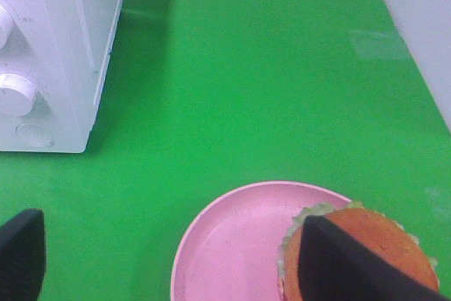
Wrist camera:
the burger located at (385, 237) lateral offset from jaws: Right: 14.1 centimeters
jaw alignment to the pink plate located at (237, 267): Right: 5.7 centimeters; down: 17.6 centimeters
